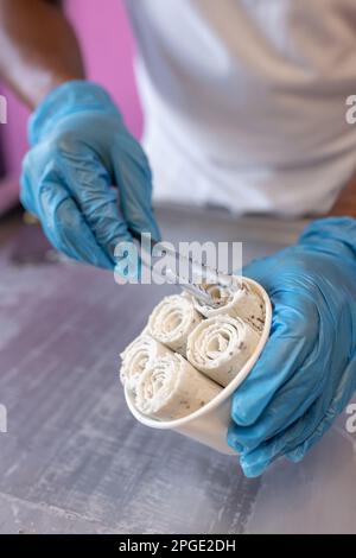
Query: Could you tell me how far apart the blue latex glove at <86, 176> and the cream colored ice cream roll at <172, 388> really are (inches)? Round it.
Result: 9 in
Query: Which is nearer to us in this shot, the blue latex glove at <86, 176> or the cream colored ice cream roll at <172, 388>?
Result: the cream colored ice cream roll
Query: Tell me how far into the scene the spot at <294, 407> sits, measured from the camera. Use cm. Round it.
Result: 54 cm
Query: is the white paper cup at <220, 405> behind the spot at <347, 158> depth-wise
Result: no
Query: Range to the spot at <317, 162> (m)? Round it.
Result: 0.84 m
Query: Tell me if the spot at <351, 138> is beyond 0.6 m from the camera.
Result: yes
